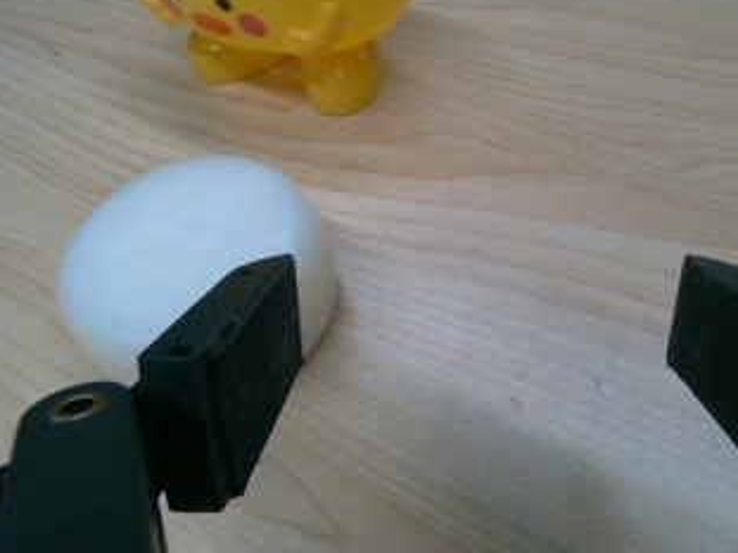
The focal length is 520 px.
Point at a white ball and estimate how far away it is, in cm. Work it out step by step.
Pixel: (212, 214)
Edges: (57, 289), (328, 242)
Size in pixels = sqrt((328 - 57)^2 + (289 - 242)^2) = 275 px
True size: about 6.5 cm
Depth = focal length * true size / size in pixels = 520 * 6.5 / 275 = 12.3 cm
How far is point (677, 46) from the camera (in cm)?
22.3
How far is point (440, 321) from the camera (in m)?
0.15
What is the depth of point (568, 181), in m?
0.18
